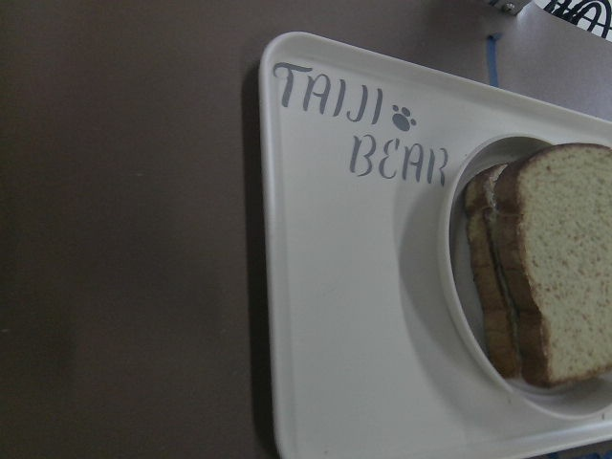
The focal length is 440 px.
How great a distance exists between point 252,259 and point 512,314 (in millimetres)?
168

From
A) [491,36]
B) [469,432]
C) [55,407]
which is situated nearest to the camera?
[55,407]

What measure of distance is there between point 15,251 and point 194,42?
5.83 inches

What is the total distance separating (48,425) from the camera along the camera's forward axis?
7.36 inches

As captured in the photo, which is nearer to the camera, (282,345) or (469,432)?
(282,345)

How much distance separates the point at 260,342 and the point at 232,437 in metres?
0.047

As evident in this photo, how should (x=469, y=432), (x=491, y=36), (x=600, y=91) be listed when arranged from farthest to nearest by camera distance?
(x=600, y=91)
(x=491, y=36)
(x=469, y=432)

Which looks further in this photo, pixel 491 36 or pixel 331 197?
pixel 491 36

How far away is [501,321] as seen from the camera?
285 millimetres

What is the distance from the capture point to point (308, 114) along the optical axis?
279 millimetres

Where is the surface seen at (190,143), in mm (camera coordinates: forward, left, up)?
(243, 63, 48)

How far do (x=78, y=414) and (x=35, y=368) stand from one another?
2.7cm

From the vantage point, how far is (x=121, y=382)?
202 millimetres

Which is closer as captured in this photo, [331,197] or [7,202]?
[7,202]

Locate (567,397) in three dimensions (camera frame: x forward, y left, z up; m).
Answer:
(0.305, -0.179, -0.114)

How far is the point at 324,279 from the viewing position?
0.258 m

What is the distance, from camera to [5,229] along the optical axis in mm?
196

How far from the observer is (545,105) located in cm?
38.2

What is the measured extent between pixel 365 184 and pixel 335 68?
81 millimetres

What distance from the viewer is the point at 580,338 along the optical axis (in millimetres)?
274

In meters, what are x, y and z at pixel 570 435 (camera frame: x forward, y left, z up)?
(0.309, -0.184, -0.142)

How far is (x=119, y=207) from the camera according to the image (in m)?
0.219

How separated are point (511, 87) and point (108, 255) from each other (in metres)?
0.343
